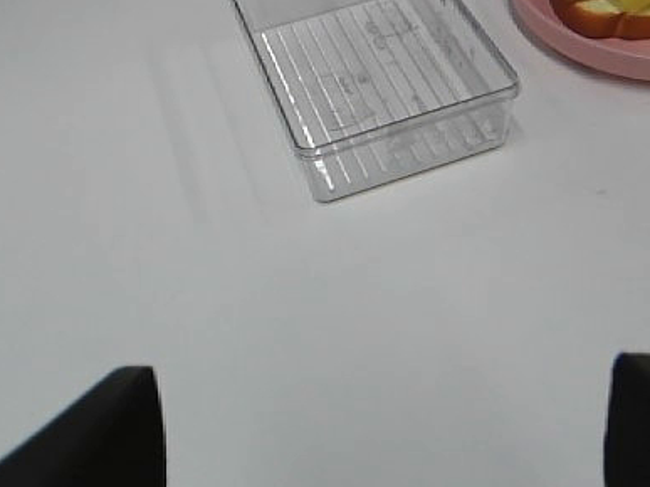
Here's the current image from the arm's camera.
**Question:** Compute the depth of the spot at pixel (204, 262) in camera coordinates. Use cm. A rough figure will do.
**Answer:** Approx. 46 centimeters.

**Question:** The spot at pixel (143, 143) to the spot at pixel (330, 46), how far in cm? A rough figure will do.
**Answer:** Approx. 14 centimeters.

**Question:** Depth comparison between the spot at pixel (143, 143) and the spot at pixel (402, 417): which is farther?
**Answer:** The spot at pixel (143, 143).

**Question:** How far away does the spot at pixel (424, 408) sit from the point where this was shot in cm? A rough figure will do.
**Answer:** Approx. 39 centimeters.

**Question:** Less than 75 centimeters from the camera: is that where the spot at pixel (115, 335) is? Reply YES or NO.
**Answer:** YES.

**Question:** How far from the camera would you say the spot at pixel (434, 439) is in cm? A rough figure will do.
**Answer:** Approx. 38 centimeters.

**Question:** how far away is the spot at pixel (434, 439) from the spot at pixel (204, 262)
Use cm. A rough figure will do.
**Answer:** Approx. 16 centimeters.

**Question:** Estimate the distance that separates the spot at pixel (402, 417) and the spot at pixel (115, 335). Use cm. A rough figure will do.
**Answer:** Approx. 16 centimeters.

